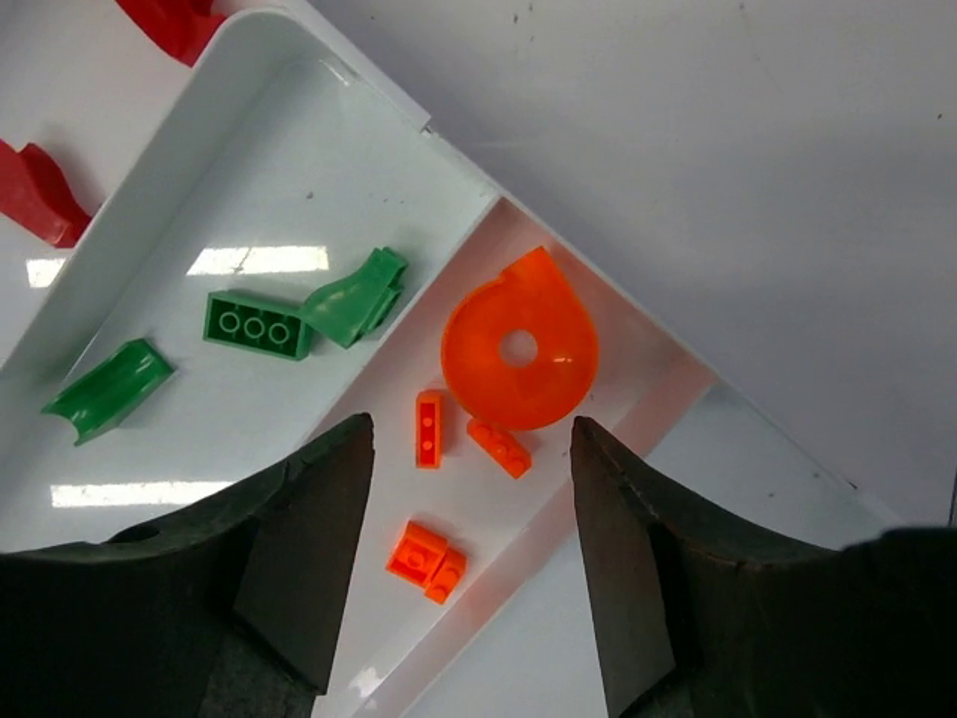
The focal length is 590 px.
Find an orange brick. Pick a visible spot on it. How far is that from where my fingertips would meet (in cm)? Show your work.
Where the fingertips would meet: at (469, 429), depth ≈ 14.9 cm
Orange brick: at (503, 448), depth ≈ 19.4 cm
Forward = object depth - fingertip depth = 19.4 - 14.9 = 4.5 cm
Right of the fingertips ≈ 1.0 cm
Down from the fingertips ≈ 1.2 cm
Total distance = √(forward² + right² + down²) = √(4.5² + 1.0² + 1.2²) = 4.8 cm
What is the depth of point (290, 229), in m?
0.189
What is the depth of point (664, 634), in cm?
6.8
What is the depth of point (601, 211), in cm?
18.9
